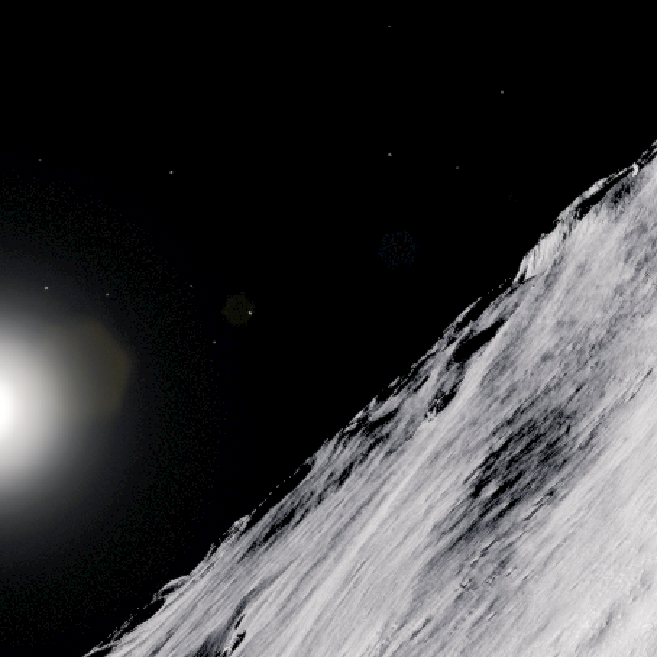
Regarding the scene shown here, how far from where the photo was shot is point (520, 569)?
16004 millimetres

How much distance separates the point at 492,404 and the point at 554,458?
1468 inches

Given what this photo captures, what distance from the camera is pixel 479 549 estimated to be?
21.5 meters

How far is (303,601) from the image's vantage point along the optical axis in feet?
226

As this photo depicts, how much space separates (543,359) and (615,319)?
14494 mm

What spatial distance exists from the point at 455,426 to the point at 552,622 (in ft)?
217

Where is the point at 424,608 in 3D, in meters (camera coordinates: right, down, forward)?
(3.84, 11.17, 20.18)

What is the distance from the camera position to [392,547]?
118 ft

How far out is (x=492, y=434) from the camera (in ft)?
148

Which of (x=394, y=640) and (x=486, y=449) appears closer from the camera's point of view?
(x=394, y=640)

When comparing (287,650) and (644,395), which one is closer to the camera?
(644,395)

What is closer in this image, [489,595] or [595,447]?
[489,595]

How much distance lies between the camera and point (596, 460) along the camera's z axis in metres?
20.9

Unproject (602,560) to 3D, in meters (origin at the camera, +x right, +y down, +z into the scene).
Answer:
(6.16, 5.15, 11.35)

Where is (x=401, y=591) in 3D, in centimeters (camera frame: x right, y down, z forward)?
(361, 1300, 2491)

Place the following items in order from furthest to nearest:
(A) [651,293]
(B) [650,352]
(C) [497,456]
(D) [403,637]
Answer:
(A) [651,293] → (C) [497,456] → (B) [650,352] → (D) [403,637]

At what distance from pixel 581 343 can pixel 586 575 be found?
45.1 metres

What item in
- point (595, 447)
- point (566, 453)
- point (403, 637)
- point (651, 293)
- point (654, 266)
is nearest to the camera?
point (403, 637)

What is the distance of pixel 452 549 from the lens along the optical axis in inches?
962

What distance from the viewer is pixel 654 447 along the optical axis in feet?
49.6

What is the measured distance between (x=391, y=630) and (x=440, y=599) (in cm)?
309

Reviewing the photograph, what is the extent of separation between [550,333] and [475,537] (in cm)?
5841

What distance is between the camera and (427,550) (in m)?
27.2
